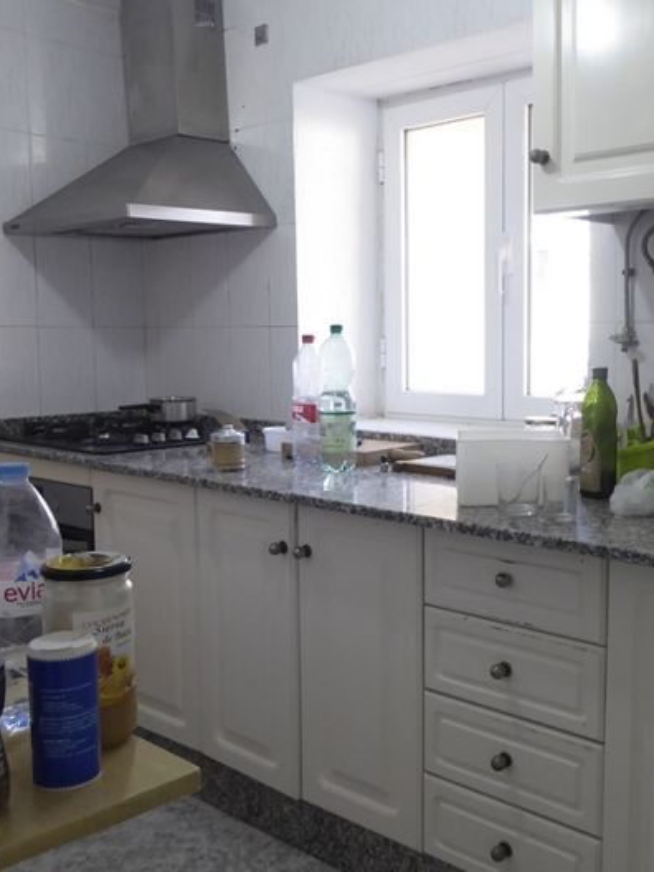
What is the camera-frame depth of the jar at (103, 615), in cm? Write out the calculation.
Edge pixels: (98, 550), (105, 750)
True size across the view ≈ 21.6 cm
Size in pixels = √((105 − 98)² + (750 − 550)²) = 200 px
Focal length ≈ 970 px
Depth = focal length × true size ÷ size in pixels = 970 × 21.6 ÷ 200 = 104.8 cm
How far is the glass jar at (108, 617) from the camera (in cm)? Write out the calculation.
Edge pixels: (97, 550), (103, 749)
True size across the view ≈ 21.5 cm
Size in pixels = √((103 − 97)² + (749 − 550)²) = 199 px
Depth = focal length × true size ÷ size in pixels = 970 × 21.5 ÷ 199 = 104.8 cm
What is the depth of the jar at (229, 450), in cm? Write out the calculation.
Edge pixels: (227, 424), (227, 472)
True size across the view ≈ 11.4 cm
Size in pixels = 472 − 424 = 48 px
Depth = focal length × true size ÷ size in pixels = 970 × 11.4 ÷ 48 = 230.4 cm
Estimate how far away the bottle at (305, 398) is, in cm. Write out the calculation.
Edge pixels: (306, 334), (304, 462)
True size across the view ≈ 34.8 cm
Size in pixels = √((306 − 304)² + (462 − 334)²) = 128 px
Depth = focal length × true size ÷ size in pixels = 970 × 34.8 ÷ 128 = 263.7 cm
